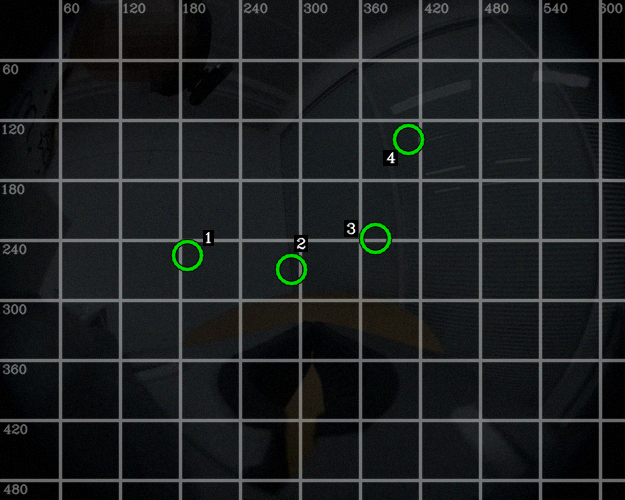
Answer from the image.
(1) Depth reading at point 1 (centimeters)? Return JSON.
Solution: {"value_cm": 114.3}
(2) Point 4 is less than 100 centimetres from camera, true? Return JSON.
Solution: {"value": true}
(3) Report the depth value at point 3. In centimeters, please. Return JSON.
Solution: {"value_cm": 83.7}
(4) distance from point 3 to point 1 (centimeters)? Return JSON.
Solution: {"value_cm": 158.5}
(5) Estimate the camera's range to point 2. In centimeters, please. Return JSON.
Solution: {"value_cm": 153.7}
